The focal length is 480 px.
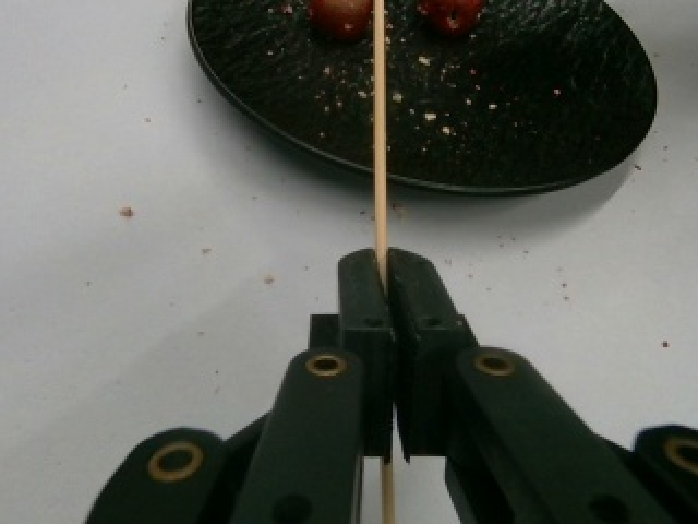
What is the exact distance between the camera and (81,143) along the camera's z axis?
0.177 meters

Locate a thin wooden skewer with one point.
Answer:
(378, 153)

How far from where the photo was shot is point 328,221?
0.172 meters

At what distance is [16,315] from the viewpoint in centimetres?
13.6

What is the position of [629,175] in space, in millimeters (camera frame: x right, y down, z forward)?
(121, -37, 209)

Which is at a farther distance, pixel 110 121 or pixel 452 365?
pixel 110 121

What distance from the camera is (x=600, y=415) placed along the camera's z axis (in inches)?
5.70

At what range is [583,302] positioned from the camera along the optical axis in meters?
0.168

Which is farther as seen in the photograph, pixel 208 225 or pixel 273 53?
pixel 273 53

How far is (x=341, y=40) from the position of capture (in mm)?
219

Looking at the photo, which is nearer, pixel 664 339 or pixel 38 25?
pixel 664 339

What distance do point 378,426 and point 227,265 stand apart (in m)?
0.093

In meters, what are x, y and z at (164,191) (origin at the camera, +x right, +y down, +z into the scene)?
(-0.067, -0.026, 0.169)

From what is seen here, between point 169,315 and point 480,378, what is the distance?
106 millimetres

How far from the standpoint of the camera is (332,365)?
7.3cm

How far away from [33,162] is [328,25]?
0.135 meters

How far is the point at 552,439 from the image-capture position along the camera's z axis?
55mm
